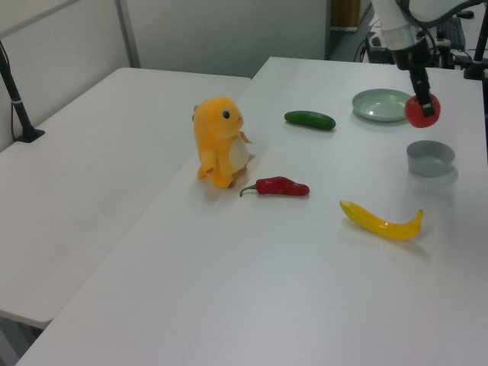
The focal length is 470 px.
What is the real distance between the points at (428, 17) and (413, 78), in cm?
19.8
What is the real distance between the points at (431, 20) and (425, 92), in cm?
19.8
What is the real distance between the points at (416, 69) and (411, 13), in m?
0.18
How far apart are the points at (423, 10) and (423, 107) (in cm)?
27.6
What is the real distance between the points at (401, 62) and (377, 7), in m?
0.14
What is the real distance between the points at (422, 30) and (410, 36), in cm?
3.2
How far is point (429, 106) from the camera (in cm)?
105.8
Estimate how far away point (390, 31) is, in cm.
98.7
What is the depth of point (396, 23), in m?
0.97
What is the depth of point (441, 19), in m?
0.86
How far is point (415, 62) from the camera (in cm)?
101.4
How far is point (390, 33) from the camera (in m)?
0.99
